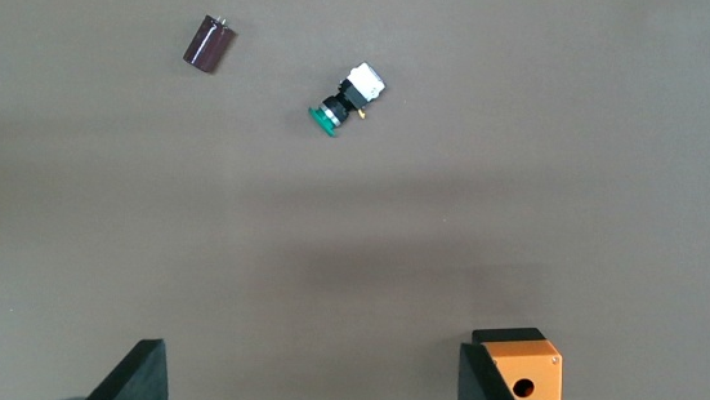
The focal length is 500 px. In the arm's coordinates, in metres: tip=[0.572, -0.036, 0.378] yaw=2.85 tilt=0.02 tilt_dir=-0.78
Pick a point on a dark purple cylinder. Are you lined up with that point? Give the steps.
Dark purple cylinder: pixel (213, 38)
Going straight down, the gripper lands at: (341, 189)
Offset right in the picture ≈ -0.125 m
Offset up in the picture ≈ 0.158 m
Picture right, in the arm's axes = (cos(yaw), sin(yaw)) = (cos(2.85), sin(2.85)) = (-0.958, 0.287)
Picture up, in the arm's axes = (-sin(yaw), cos(yaw)) = (-0.287, -0.958)
Move = offset right · picture right + offset up · picture up = -0.125 · (-0.958, 0.287) + 0.158 · (-0.287, -0.958) = (0.074, -0.187) m
New position = tip + move = (0.572, -0.036) + (0.074, -0.187) = (0.646, -0.223) m
Length of the move = √(0.074² + (-0.187)²) = 0.201 m
Lined up (within 0.02 m)? 0.201 ≥ 0.02, so no
